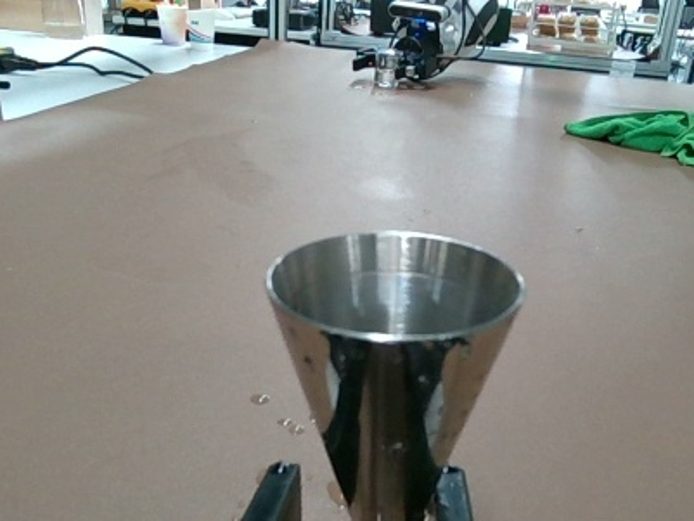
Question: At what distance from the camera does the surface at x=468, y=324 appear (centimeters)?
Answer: Maybe 14.0 cm.

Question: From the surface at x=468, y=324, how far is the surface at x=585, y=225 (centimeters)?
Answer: It comes to 43.0 cm.

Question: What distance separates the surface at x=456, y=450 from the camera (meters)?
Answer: It's about 0.262 m away.

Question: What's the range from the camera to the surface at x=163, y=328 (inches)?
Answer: Roughly 13.6 in from the viewpoint.

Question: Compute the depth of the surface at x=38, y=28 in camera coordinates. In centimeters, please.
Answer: I'd say 174.1 cm.

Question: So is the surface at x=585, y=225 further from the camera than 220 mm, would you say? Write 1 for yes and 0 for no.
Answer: 1

